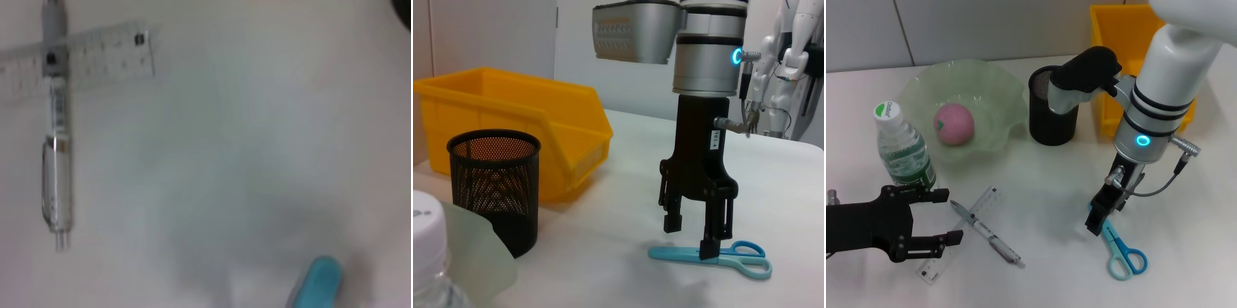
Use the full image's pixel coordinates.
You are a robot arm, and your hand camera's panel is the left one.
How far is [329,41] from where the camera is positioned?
19.9cm

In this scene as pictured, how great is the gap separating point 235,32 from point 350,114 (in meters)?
0.073

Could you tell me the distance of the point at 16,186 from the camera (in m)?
0.218

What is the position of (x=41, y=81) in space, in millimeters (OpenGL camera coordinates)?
(-92, 40, -214)

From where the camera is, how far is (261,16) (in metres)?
0.203

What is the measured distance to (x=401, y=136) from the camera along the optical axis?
7.60 inches

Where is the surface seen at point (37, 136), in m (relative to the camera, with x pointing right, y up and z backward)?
(-0.095, 0.010, -0.217)

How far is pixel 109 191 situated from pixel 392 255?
0.148m

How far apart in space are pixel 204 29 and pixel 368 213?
0.126 metres

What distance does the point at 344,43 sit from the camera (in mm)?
198

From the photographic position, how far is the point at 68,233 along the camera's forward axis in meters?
0.213

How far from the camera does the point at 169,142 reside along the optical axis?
207 mm

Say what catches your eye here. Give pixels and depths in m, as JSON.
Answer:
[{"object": "pen", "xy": [56, 169], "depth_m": 0.207}, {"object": "ruler", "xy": [97, 55], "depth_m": 0.213}]

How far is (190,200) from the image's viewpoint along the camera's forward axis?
0.205 m

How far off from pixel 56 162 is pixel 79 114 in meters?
0.029

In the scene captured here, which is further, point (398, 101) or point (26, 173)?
point (26, 173)
